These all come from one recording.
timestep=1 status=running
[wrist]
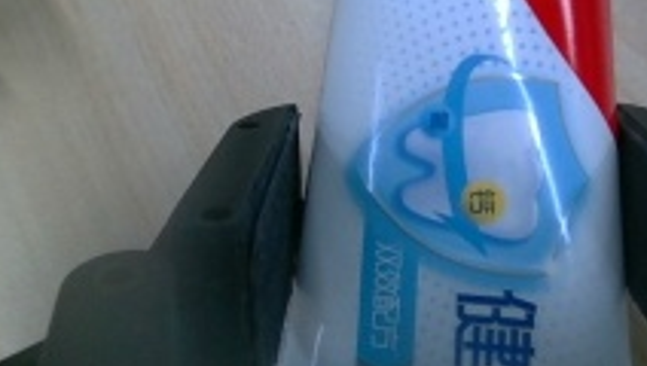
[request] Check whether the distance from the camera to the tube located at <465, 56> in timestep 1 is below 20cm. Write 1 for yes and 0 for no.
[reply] 1
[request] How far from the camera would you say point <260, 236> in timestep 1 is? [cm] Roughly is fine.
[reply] about 7cm
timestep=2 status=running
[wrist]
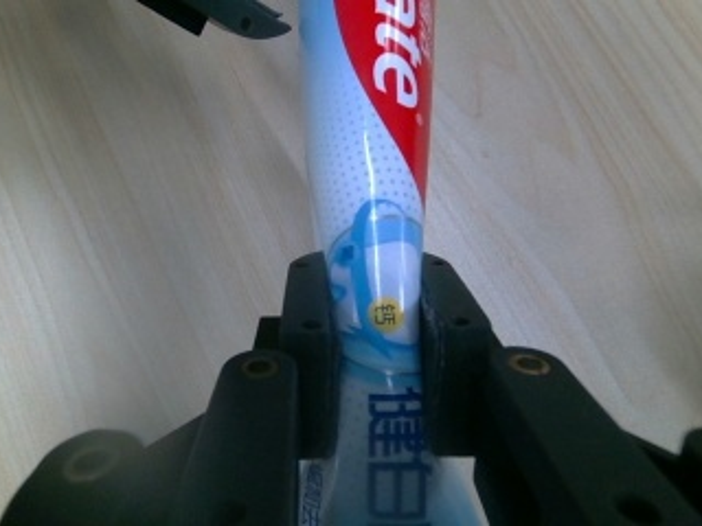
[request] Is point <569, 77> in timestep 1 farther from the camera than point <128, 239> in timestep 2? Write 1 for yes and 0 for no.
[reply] 0
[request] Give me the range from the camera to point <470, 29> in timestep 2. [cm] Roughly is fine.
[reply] about 19cm
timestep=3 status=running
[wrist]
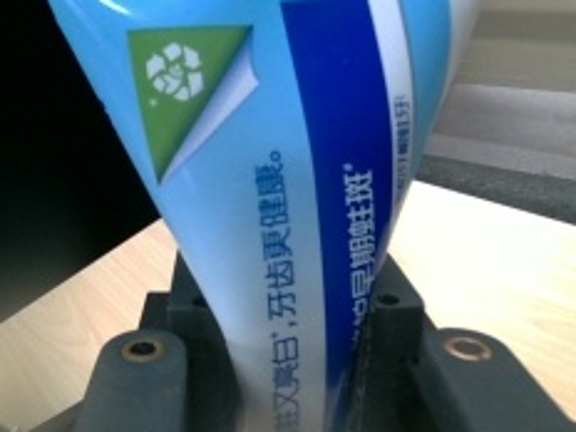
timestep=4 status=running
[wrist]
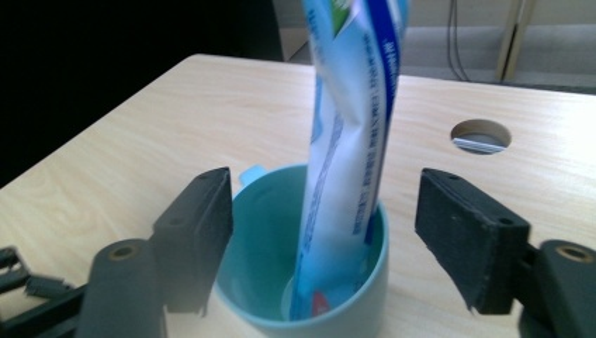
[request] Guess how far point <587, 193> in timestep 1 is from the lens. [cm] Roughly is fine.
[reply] about 8cm
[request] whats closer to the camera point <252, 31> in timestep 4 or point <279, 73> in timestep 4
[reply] point <279, 73> in timestep 4
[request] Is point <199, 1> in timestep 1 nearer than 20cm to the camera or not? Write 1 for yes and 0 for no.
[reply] 1
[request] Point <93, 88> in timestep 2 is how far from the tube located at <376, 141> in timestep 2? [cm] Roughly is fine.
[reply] about 16cm
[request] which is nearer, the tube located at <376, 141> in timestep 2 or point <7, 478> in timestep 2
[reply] the tube located at <376, 141> in timestep 2
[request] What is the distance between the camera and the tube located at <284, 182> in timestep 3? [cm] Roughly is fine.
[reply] about 6cm
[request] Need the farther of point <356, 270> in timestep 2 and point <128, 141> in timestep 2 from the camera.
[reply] point <128, 141> in timestep 2
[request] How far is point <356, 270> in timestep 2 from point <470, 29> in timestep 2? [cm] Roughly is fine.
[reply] about 15cm
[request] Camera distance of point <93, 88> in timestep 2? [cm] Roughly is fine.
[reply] about 19cm
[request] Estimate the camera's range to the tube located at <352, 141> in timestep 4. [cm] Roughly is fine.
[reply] about 11cm
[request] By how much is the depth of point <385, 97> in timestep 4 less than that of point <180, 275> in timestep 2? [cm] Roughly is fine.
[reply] 7cm
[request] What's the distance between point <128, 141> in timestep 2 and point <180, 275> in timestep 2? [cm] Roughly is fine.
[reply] about 6cm
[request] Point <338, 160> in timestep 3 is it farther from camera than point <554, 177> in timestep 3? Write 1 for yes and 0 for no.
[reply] 0
